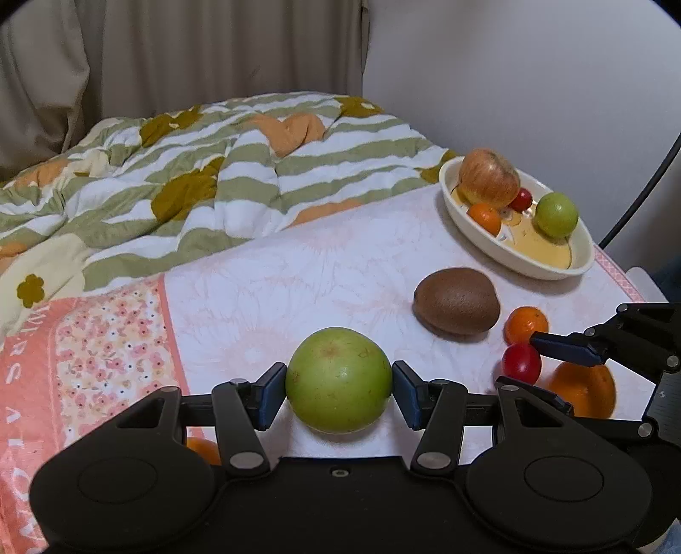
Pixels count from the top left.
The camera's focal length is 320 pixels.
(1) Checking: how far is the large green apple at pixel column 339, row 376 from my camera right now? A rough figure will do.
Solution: 0.13 m
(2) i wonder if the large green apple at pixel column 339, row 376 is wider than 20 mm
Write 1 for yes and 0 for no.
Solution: 1
